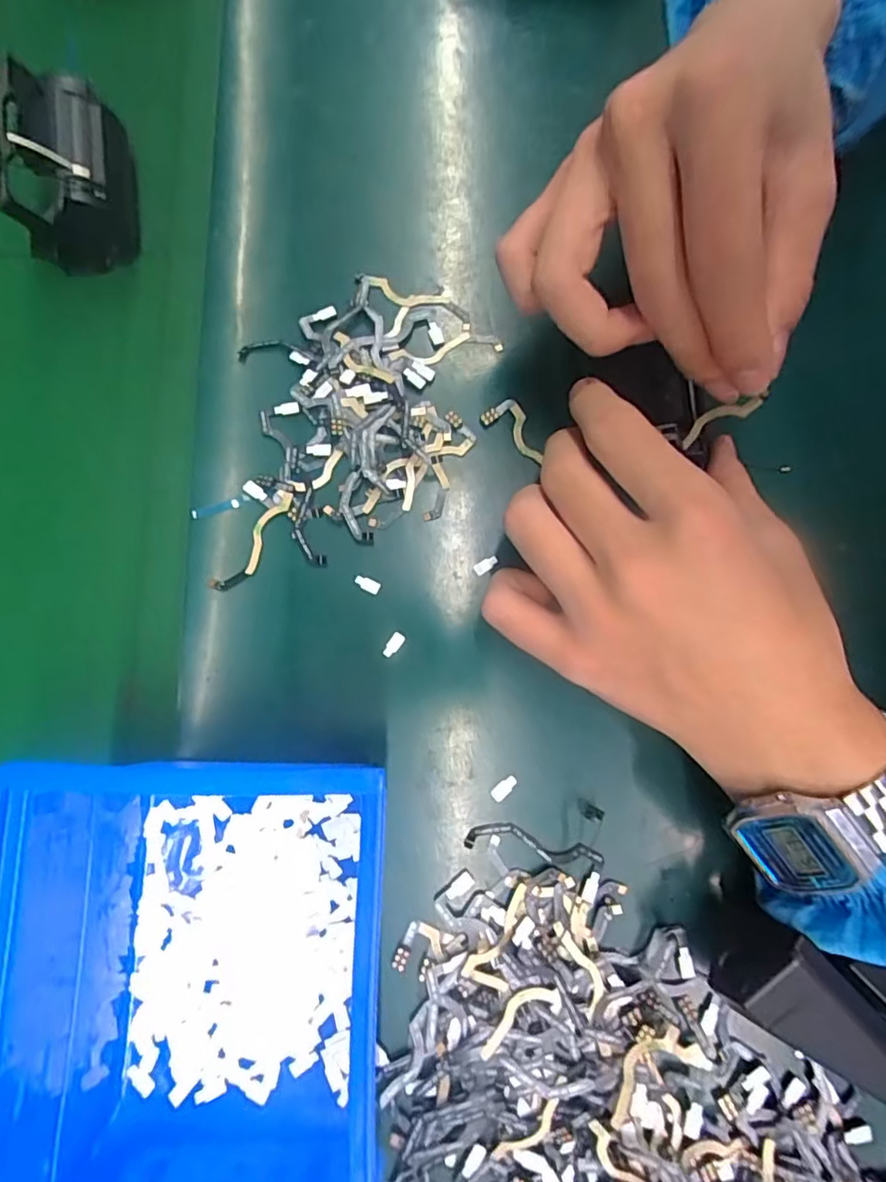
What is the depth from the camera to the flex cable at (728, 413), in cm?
20.9
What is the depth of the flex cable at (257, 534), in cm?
24.0
